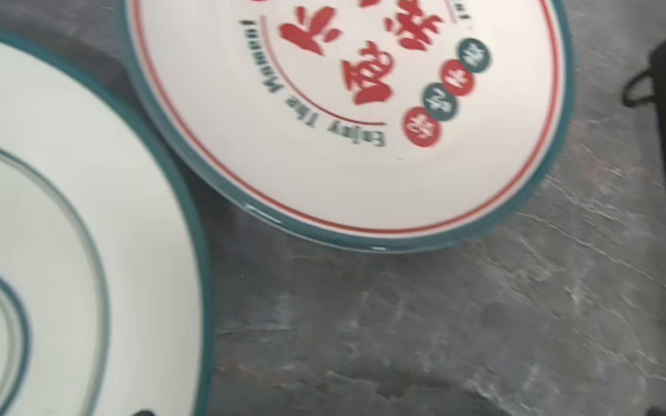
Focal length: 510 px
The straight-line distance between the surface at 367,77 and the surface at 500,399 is 0.14 metres.
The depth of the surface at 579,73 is 0.26 metres.
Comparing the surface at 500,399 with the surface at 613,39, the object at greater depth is the surface at 613,39.
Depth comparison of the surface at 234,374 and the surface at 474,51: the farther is the surface at 474,51.
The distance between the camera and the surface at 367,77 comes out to 0.23 metres.
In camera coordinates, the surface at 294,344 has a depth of 0.20 metres.
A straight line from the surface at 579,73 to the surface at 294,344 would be 0.20 metres long.
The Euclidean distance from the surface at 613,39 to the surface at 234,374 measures 0.26 metres.
